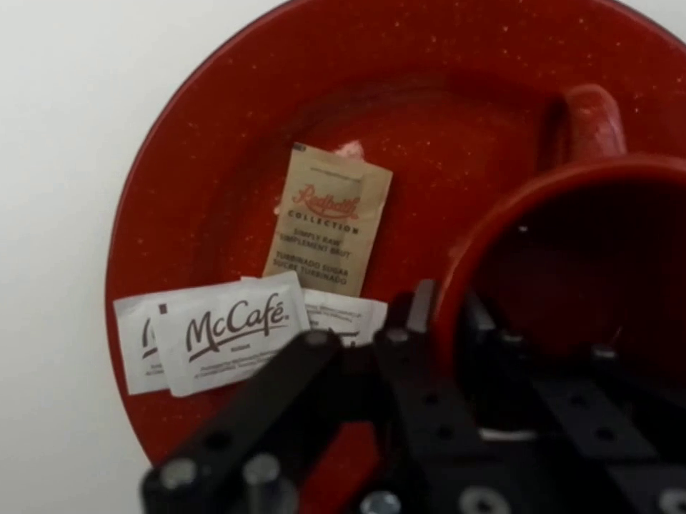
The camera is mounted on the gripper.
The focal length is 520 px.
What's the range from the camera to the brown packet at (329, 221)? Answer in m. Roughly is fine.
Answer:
0.22 meters
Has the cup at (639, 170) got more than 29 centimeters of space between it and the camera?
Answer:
no
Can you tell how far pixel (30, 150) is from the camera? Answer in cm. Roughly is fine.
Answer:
24 centimeters
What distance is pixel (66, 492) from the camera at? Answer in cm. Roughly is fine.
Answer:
26 centimeters
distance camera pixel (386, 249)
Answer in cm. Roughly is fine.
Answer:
22 centimeters
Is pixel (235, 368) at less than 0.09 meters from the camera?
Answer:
no
